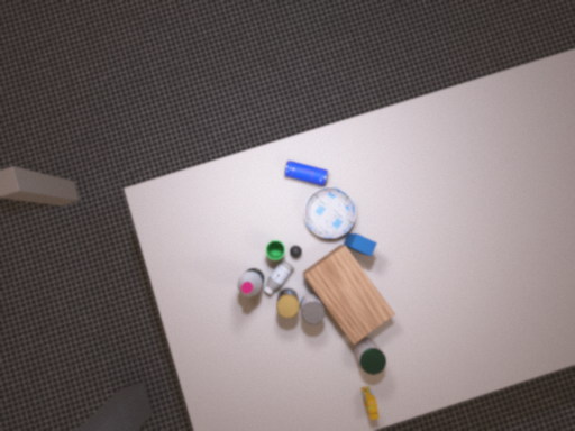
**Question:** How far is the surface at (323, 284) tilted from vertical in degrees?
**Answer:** 90

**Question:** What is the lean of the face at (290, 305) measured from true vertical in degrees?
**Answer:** 90

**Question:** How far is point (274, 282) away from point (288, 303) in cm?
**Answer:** 9.8

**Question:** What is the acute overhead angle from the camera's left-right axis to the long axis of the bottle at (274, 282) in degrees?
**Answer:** 53

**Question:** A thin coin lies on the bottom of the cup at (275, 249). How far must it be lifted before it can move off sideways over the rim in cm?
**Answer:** 8.9

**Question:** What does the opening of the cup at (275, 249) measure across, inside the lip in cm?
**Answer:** 5.2

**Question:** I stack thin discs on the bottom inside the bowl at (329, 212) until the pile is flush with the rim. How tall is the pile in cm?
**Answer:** 4.1

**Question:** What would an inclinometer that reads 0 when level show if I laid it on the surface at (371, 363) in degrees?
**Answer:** 0

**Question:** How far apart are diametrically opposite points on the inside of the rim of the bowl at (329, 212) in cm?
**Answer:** 15.3

